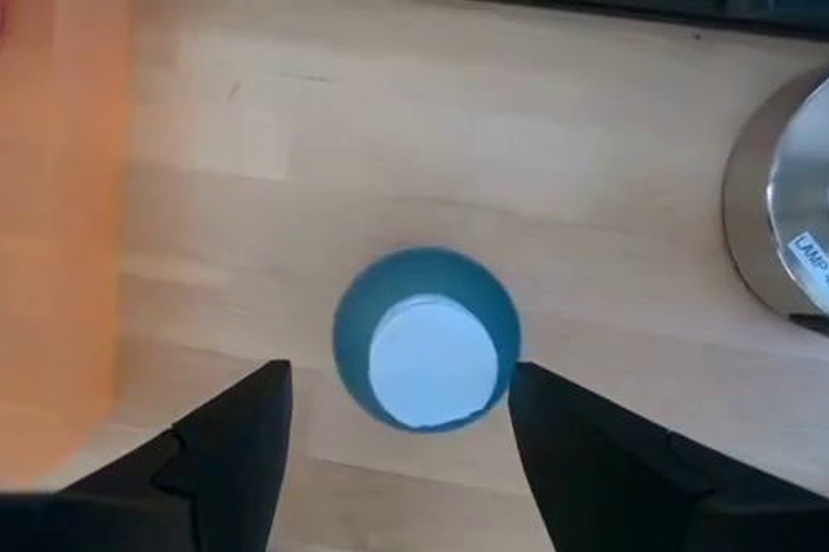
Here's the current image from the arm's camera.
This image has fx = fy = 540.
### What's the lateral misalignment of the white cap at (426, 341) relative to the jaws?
Right by 0.5 centimetres.

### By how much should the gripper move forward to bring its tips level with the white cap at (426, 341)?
~0.8 centimetres.

